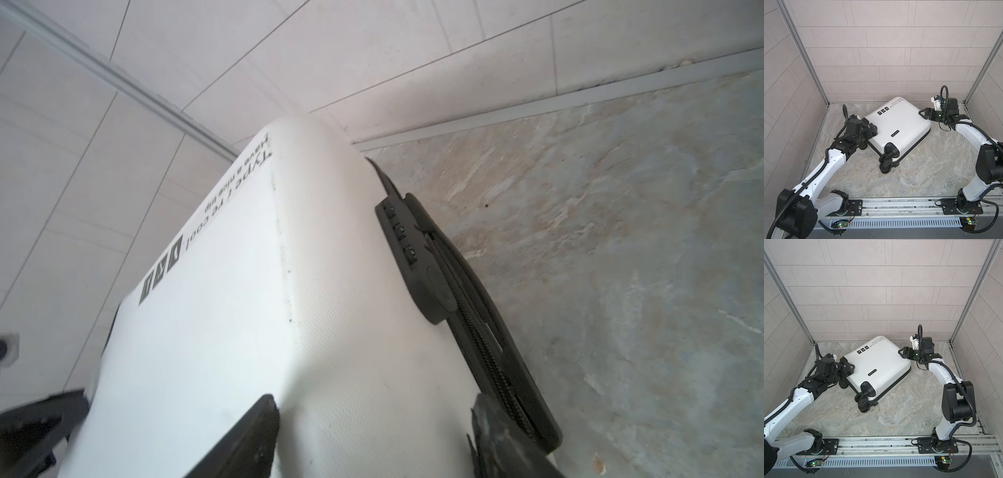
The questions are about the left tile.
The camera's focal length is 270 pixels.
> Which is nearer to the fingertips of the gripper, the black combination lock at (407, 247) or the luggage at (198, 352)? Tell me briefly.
The black combination lock.
